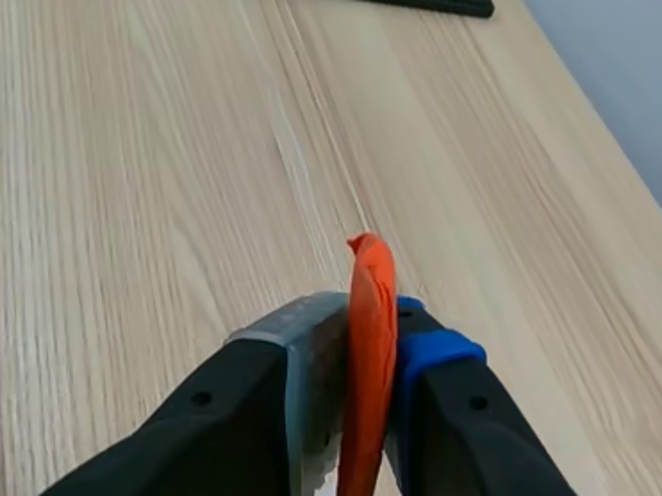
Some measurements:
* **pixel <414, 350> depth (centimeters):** 10.3
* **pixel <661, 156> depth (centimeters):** 68.4
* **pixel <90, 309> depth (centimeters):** 30.7
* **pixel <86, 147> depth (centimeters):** 36.7
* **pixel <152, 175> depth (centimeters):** 36.4
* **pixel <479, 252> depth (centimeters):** 38.3
